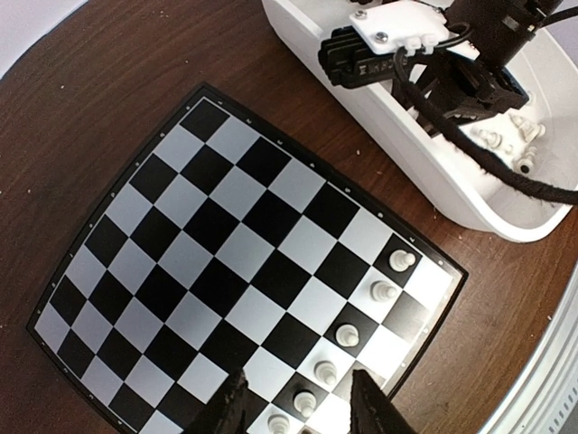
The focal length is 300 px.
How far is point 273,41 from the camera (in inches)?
10.70

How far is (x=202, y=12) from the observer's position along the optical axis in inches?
10.85

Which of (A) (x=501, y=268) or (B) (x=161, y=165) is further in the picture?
(A) (x=501, y=268)

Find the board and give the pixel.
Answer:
[226, 244]

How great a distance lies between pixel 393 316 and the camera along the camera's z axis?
21.4cm

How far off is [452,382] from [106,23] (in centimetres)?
54.1

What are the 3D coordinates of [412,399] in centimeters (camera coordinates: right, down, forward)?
(9.8, 14.6, 21.7)

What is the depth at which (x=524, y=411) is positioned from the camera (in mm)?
217

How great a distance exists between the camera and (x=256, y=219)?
0.220 meters

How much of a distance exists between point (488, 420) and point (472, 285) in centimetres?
14.2

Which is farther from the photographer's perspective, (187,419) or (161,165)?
(161,165)

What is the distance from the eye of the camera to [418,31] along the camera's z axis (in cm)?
13.9

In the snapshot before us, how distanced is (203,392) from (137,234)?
0.128 meters

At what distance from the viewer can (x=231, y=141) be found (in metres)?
0.230

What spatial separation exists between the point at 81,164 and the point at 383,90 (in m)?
0.266

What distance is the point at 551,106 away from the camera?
10.38 inches

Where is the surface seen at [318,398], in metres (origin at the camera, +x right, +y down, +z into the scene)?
(0.016, 0.126, 0.198)
